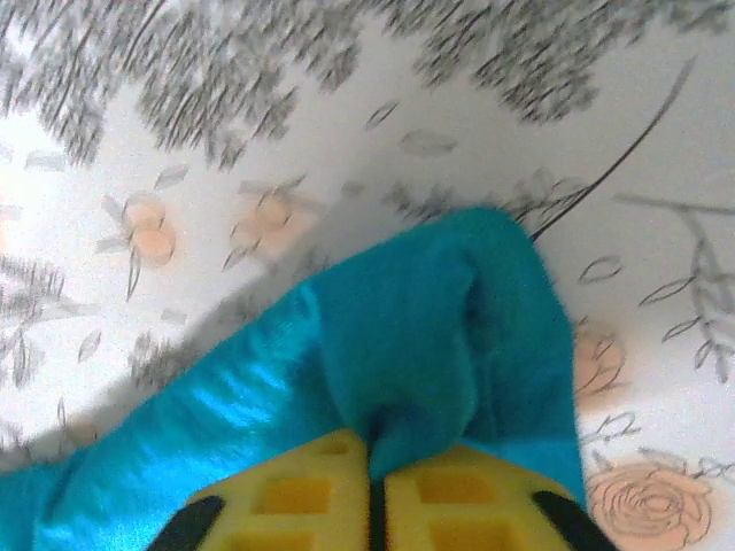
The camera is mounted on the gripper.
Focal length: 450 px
> Let me know the depth of pixel (331, 290). (Unit: inches) Number only.
3.5
> Which of pixel (705, 480) or pixel (226, 501) is the shorter distance from the camera?
pixel (226, 501)
> Find the distance between pixel (176, 319) and the camera. (Unit: inches) Number only.
4.1
> At what distance from the camera does pixel (656, 398) appear, in inches? Number only.
3.4
> Tell me the distance from the camera to pixel (295, 199). (Unit: inches) Number only.
3.5
